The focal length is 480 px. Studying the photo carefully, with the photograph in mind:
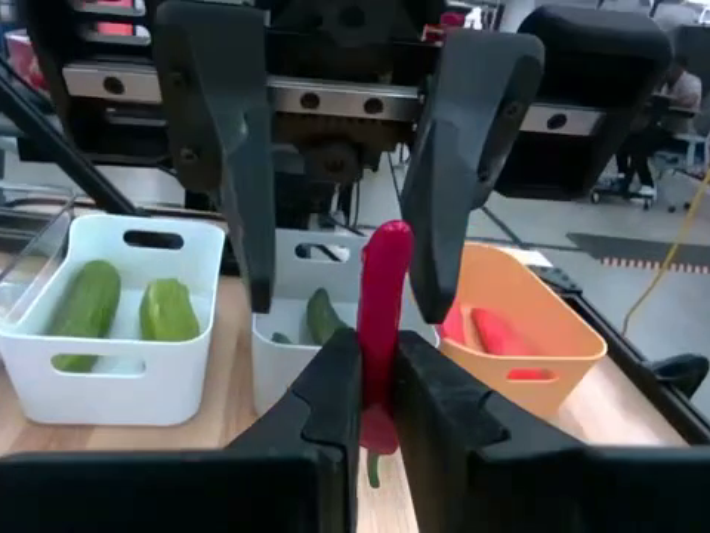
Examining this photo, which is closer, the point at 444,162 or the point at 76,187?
the point at 444,162

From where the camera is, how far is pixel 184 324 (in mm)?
382

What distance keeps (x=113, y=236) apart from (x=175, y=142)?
362 millimetres

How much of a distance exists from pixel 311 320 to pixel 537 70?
1.142 feet

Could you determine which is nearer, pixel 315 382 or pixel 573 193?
pixel 315 382

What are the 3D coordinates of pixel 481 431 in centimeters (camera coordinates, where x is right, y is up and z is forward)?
(1.6, -2.1, 6.3)

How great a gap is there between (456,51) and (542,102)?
39 millimetres

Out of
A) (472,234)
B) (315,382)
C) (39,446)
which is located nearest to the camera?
(315,382)

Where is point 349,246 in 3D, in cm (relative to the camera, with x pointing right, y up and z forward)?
(-0.6, 2.1, 50.0)

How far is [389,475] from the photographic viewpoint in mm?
341

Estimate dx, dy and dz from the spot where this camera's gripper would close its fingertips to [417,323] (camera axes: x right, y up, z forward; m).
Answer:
(0.047, -0.028, 0.291)

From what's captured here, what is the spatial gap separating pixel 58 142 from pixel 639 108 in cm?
49.9

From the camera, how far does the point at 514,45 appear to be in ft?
0.42

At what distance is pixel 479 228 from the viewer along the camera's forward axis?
361.0 cm

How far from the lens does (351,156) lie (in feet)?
0.55

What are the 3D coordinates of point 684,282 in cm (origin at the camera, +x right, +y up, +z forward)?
(219.2, -10.4, 328.3)

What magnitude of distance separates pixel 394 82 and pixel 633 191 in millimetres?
5513

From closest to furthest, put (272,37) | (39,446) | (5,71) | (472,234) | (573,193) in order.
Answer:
1. (272,37)
2. (573,193)
3. (39,446)
4. (5,71)
5. (472,234)

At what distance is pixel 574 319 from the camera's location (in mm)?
434

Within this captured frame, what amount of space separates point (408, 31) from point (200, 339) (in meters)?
0.24

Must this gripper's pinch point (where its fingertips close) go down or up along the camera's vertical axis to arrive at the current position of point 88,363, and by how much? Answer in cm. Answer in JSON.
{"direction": "down", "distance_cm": 4.6}

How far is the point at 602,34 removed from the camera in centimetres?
13.5

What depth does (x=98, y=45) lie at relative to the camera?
0.463 ft

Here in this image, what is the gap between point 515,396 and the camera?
0.39 m

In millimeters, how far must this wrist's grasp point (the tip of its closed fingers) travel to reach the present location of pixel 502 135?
74

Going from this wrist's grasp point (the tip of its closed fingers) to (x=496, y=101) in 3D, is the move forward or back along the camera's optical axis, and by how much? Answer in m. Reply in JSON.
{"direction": "forward", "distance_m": 0.019}

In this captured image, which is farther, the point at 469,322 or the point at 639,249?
the point at 639,249
